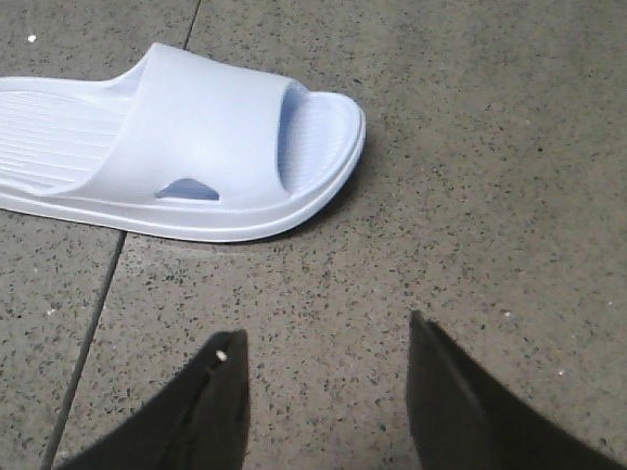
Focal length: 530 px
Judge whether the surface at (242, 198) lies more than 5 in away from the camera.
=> Yes.
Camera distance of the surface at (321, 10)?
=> 16.1 in.
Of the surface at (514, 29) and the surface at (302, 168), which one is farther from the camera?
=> The surface at (514, 29).
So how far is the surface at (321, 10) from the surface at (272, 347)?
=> 10.8 in.
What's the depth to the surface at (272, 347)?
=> 10.0 in.
